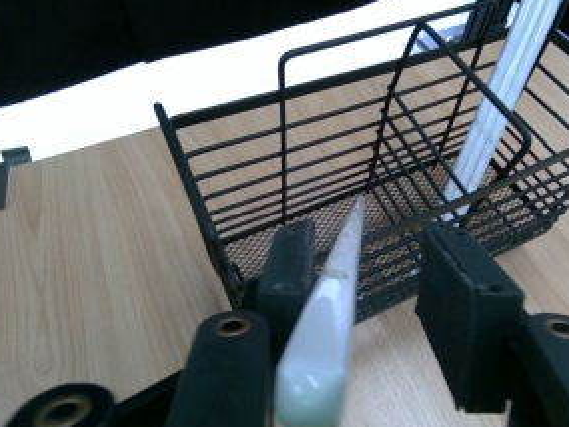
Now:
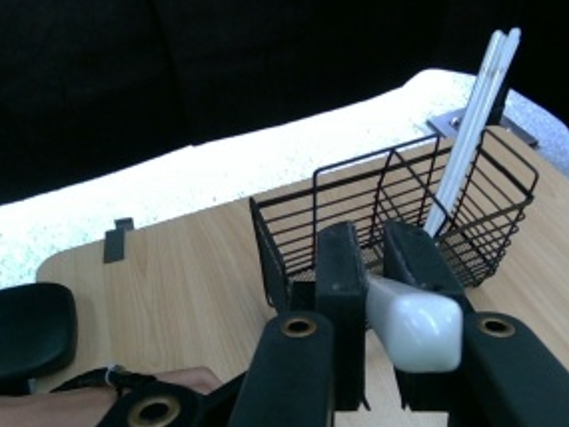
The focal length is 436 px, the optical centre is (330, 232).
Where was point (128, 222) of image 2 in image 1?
[21, 153]
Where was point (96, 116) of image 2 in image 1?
[13, 18]
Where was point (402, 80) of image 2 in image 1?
out of view
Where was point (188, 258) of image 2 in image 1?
[102, 206]
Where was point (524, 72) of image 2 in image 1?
out of view
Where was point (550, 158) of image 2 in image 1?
hidden
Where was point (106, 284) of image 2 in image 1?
out of view
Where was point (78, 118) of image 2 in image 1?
out of view
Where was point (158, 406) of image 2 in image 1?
on the gripper
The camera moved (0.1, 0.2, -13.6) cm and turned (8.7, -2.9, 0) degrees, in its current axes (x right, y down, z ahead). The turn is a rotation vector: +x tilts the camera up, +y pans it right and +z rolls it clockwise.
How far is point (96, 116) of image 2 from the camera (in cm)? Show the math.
Match in image 1: (13, 18)
Lens distortion: small
With the camera's turn undone = (13, 18) rotated by (-8.7, 2.9, 0) degrees = (62, 100)
Shift in x = 62 - 96 = -34 px
Pixels from centre = 62 - 330 = -268 px
Depth = (focal length * move right - pixels from centre * move ahead) / shift = (436 * 0.1 - (-268) * (-13.6)) / (-34) = (43.6 - 3644.8) / (-34) = -3601.2 / (-34) = 105.9 cm
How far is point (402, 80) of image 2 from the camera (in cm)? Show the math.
Match in image 1: out of view, so can't triangulate
Depth ≈ 150.0 cm
